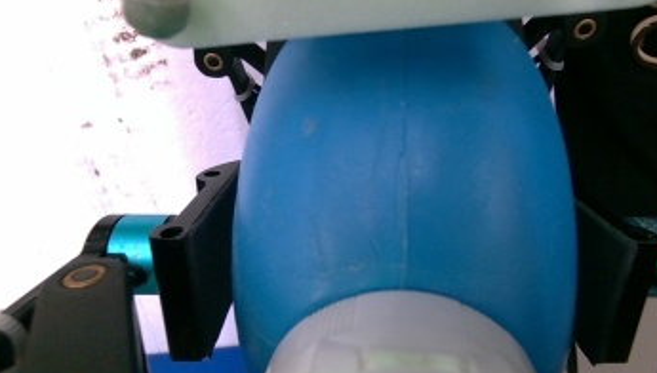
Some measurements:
Say the depth of the spot at pixel (606, 227). Tell me briefly.
The spot at pixel (606, 227) sits about 8.0 cm away.
How far is the bulb at (400, 170) from the spot at pixel (408, 307)? Tell me briefly.
Best guess: 2.1 cm.
Which is nearest the camera out of the spot at pixel (59, 195) and the spot at pixel (191, 227)? Tell me briefly.
It's the spot at pixel (191, 227).
Tell me how far into the scene the bulb at (400, 170) sits, measured from the camera. Tell me briefly.
The camera is 6.4 cm from the bulb at (400, 170).
What's the range from the camera to the spot at pixel (345, 177)? Tell me briefly.
Its depth is about 6.5 cm.
I need to know which is nearer the camera, the spot at pixel (16, 48) or the spot at pixel (585, 151). Tell me briefly.
It's the spot at pixel (16, 48).
Compute the depth of the spot at pixel (408, 307) in camera coordinates. Tell me briefly.
Approximately 6.0 cm.
